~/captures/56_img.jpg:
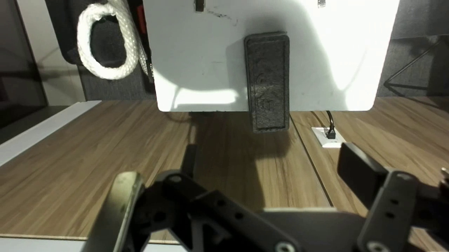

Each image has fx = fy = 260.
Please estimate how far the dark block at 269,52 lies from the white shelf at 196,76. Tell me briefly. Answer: About 10.3 centimeters apart.
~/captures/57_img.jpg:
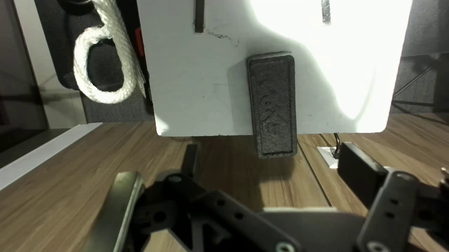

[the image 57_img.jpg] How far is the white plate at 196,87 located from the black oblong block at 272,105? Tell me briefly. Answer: Around 9.8 centimeters.
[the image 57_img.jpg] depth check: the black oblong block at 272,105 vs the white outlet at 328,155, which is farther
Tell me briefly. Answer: Looks like the white outlet.
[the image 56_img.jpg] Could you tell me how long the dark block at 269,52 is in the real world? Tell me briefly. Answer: Best guess, 13.0 centimeters.
